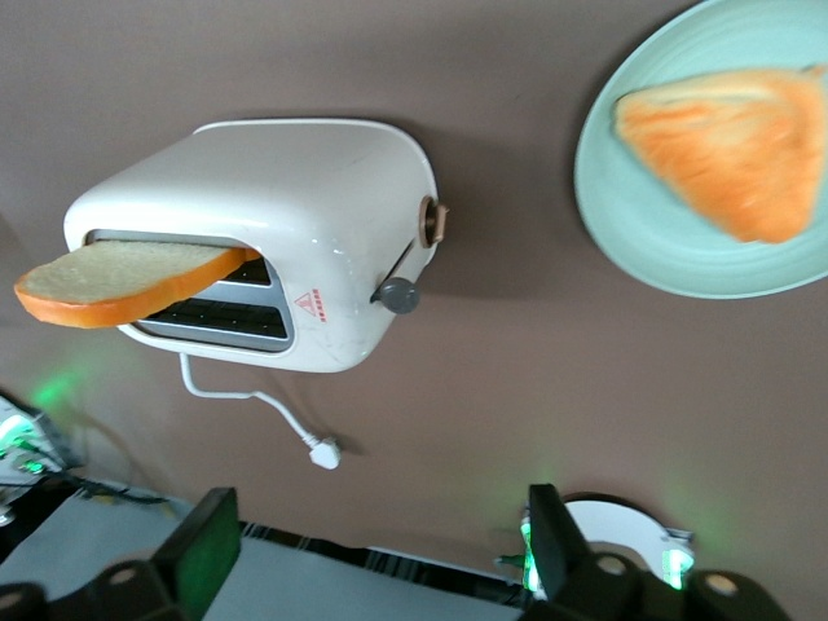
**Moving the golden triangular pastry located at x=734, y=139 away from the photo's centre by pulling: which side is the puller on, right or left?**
Right

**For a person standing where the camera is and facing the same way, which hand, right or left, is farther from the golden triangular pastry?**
Left

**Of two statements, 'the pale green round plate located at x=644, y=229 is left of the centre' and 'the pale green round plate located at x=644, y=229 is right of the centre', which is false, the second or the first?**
The first

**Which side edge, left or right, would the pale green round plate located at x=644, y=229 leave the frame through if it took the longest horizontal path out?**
Left

